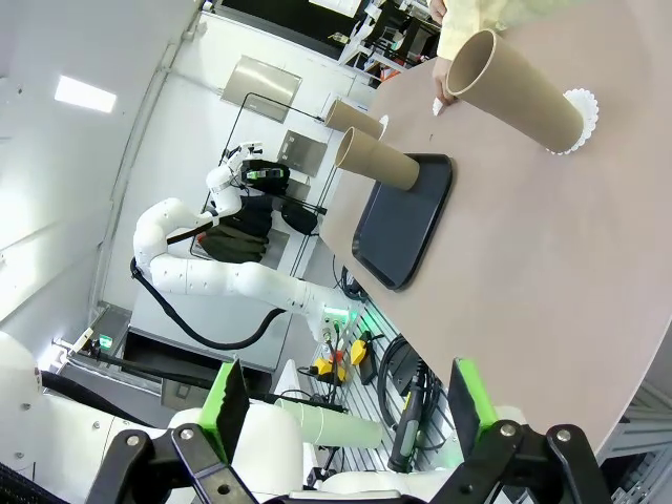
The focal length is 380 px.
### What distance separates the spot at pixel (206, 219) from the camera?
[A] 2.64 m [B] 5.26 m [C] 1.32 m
[C] 1.32 m

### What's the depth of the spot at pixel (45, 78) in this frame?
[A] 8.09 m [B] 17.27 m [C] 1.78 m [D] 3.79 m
[C] 1.78 m

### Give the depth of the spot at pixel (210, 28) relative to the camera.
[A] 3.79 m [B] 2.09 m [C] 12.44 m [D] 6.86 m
[A] 3.79 m

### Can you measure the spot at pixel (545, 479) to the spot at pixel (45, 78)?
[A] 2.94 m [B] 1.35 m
[A] 2.94 m

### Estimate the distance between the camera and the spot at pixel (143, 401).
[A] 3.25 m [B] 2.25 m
[A] 3.25 m

